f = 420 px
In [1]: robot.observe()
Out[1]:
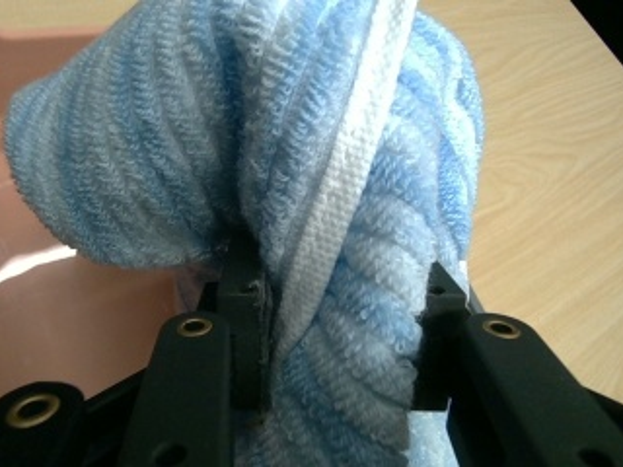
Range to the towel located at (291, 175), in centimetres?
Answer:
7.6
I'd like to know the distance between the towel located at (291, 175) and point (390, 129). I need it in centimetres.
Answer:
2.0
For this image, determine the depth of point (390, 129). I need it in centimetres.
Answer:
7.8
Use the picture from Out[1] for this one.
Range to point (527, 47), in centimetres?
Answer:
47.4
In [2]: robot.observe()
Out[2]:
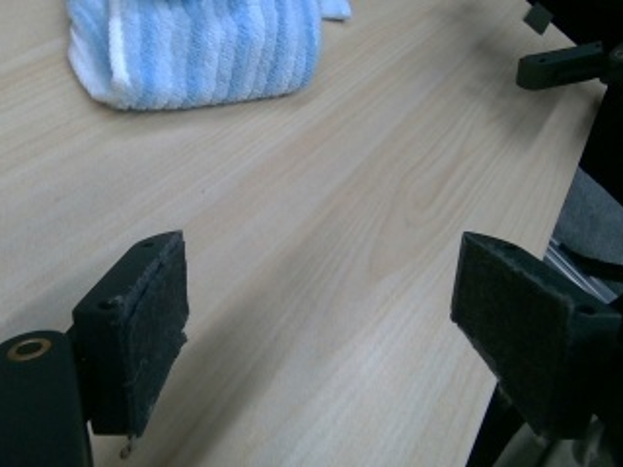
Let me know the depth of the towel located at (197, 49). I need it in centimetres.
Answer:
16.3
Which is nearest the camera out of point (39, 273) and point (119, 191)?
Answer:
point (39, 273)
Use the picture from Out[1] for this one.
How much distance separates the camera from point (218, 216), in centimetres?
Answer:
10.1
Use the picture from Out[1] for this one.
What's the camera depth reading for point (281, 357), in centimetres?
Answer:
8.0
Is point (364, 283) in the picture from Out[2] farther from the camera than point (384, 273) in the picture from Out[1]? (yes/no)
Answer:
Yes
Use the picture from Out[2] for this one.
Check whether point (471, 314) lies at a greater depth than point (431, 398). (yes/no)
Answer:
No
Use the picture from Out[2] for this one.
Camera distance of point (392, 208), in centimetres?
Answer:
20.4
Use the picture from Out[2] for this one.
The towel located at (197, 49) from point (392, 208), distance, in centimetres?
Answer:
11.0
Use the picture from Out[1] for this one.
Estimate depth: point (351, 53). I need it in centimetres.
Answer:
7.6
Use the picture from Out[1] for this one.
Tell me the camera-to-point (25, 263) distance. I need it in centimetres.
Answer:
19.1
